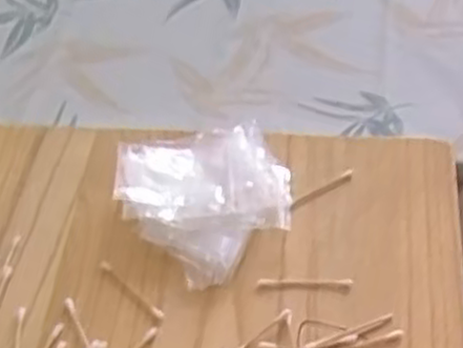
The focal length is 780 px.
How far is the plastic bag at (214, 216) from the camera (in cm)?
62.9
